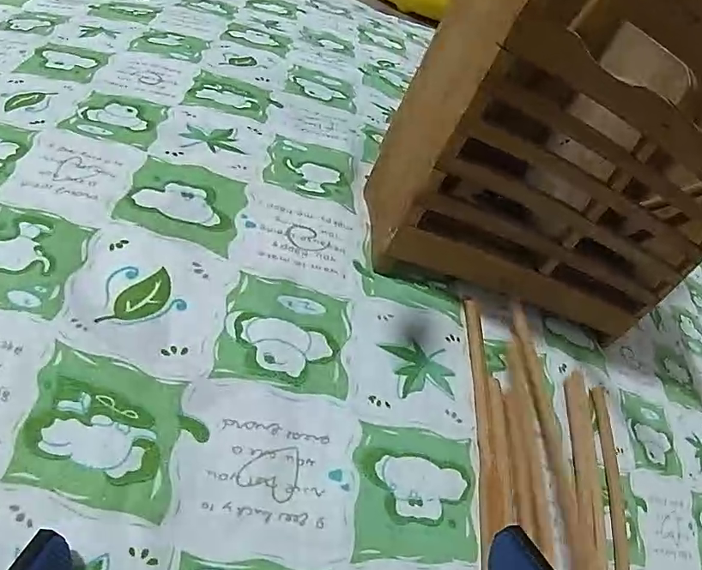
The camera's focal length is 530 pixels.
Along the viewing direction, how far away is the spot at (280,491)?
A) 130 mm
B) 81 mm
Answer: A)
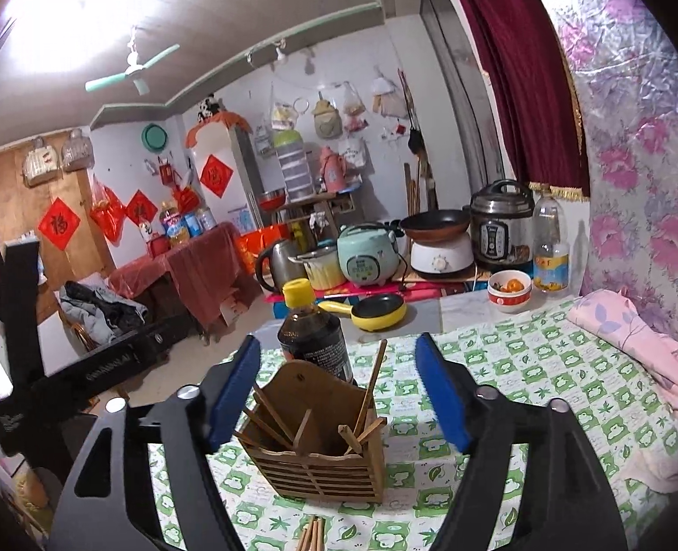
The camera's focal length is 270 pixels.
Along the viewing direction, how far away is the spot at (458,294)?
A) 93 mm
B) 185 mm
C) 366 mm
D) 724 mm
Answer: D)
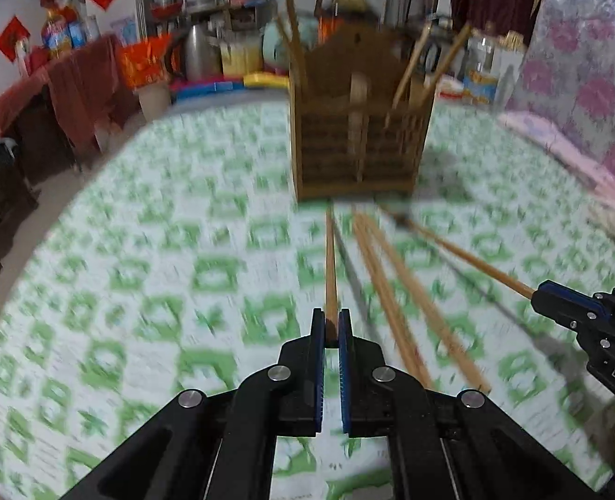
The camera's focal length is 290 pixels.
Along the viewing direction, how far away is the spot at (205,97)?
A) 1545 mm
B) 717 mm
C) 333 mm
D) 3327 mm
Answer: B)
